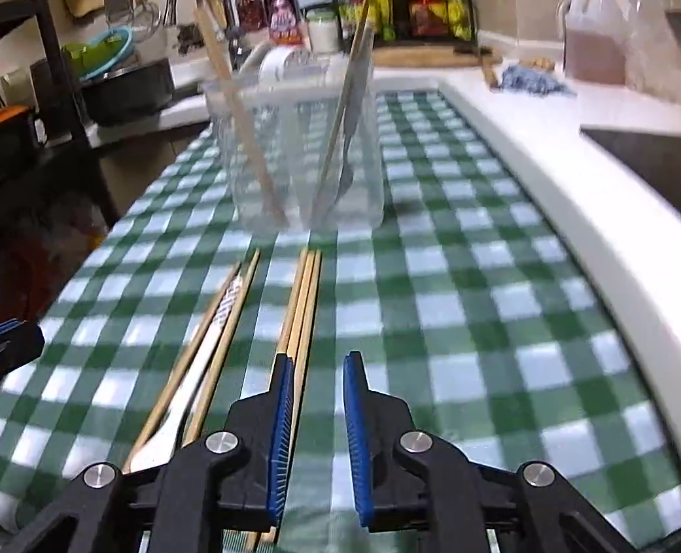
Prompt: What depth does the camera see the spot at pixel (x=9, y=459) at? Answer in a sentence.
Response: The spot at pixel (x=9, y=459) sits about 191 millimetres away.

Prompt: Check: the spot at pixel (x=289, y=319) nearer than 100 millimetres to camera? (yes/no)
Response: no

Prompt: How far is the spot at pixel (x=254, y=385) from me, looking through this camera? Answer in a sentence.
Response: The depth is 238 millimetres.

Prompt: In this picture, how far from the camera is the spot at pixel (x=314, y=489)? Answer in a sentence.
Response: The depth is 184 millimetres.

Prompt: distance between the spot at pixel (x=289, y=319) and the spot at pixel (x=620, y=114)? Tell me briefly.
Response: roughly 566 millimetres

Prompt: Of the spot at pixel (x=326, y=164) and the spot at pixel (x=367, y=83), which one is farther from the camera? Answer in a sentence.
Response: I'd go with the spot at pixel (x=326, y=164).

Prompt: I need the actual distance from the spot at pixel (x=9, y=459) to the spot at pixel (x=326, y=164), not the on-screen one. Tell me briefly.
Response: Just about 354 millimetres.

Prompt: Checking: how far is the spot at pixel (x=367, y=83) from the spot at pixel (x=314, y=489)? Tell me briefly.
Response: Around 288 millimetres.

